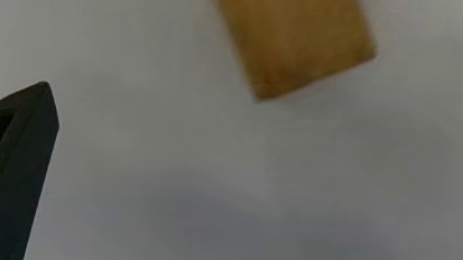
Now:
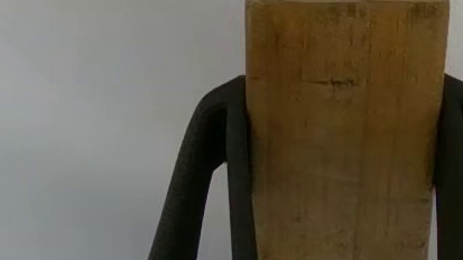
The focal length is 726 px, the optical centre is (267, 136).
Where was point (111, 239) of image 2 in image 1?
hidden
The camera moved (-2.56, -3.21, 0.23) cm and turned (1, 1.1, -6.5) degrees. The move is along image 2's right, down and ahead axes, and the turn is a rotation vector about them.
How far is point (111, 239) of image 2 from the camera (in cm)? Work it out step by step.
Same point in image 1: hidden, so can't triangulate
Depth by eye: about 18.2 cm
